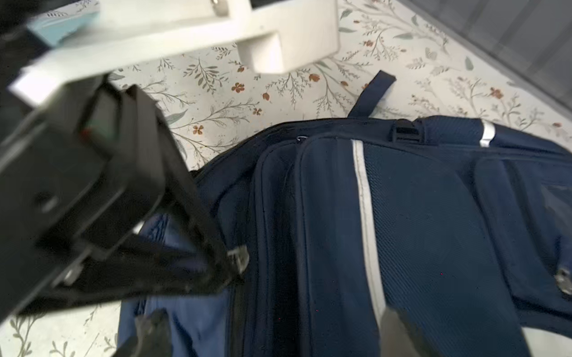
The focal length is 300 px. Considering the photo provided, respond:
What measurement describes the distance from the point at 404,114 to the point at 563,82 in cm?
24.5

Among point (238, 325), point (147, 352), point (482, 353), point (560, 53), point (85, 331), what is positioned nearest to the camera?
point (147, 352)

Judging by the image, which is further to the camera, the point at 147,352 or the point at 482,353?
the point at 482,353

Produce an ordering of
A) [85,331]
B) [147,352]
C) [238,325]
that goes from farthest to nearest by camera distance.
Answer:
1. [85,331]
2. [238,325]
3. [147,352]

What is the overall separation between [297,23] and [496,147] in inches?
11.44

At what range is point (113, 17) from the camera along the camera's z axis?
0.075 metres

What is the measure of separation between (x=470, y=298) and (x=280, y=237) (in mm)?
132

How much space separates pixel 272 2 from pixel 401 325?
90 millimetres

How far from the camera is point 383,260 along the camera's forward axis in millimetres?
206

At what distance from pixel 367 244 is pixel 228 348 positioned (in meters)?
0.102

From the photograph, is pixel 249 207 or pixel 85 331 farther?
pixel 85 331

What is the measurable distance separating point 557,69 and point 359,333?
0.480 meters

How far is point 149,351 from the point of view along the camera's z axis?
0.077 metres

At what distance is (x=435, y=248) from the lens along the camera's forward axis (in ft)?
0.731

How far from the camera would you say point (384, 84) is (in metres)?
0.403

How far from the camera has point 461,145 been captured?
0.976 ft

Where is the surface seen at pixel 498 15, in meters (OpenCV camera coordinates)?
(0.319, -0.231, 0.446)

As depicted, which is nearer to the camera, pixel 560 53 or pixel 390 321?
pixel 390 321

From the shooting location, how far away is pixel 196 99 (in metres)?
0.381

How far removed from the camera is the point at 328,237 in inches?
7.85

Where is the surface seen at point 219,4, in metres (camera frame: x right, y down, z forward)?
(-0.019, -0.045, 0.080)

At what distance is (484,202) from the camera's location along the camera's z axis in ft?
0.838

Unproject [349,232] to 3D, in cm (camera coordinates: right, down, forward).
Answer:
(4.2, 3.3, 20.7)
